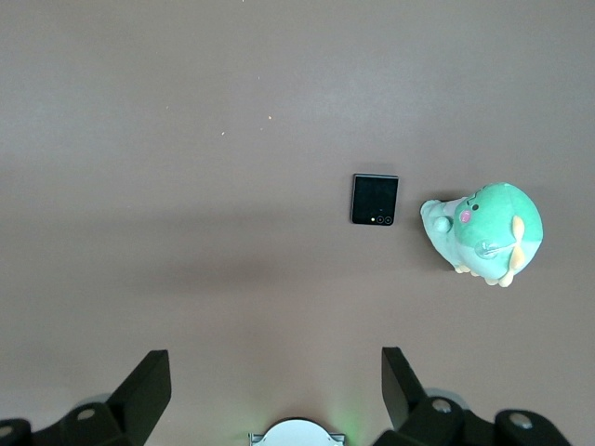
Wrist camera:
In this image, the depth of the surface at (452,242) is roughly 20.6 inches.
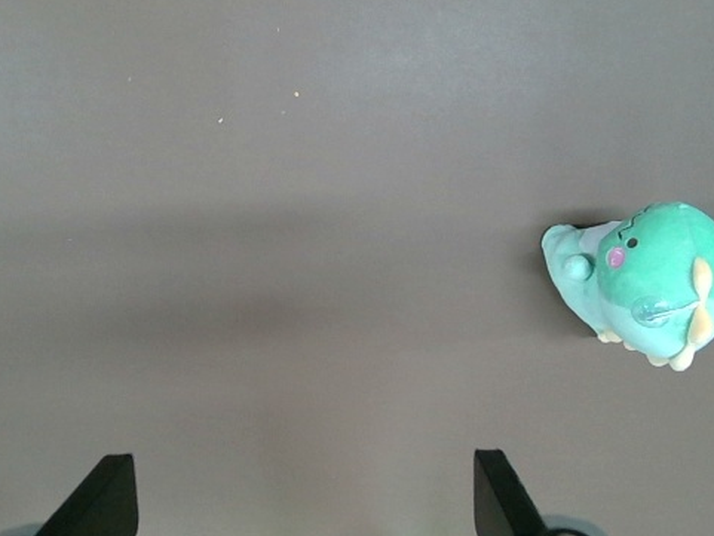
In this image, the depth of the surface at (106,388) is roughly 25.7 inches.
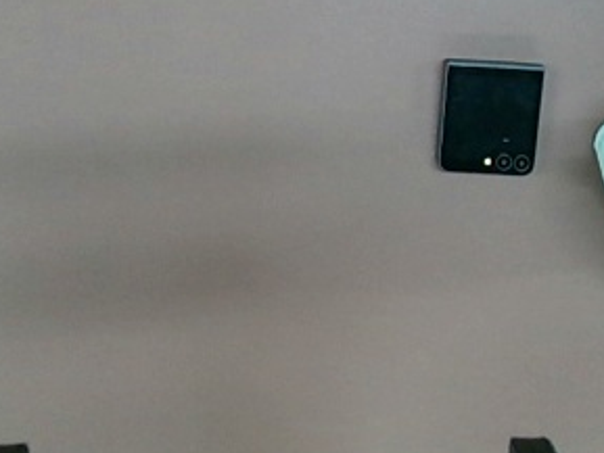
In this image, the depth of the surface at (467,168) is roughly 23.8 inches.
